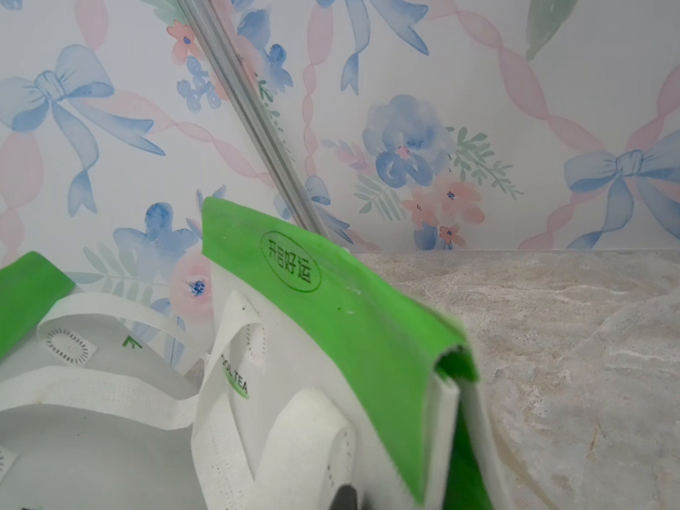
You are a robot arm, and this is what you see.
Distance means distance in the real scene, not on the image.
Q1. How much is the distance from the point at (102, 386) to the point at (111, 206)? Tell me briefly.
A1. Roughly 0.447 m.

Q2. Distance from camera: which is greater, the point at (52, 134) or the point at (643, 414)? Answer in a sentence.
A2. The point at (52, 134) is further.

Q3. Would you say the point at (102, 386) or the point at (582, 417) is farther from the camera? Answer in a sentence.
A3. The point at (582, 417) is more distant.

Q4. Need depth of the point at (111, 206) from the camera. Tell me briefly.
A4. Depth: 0.572 m.

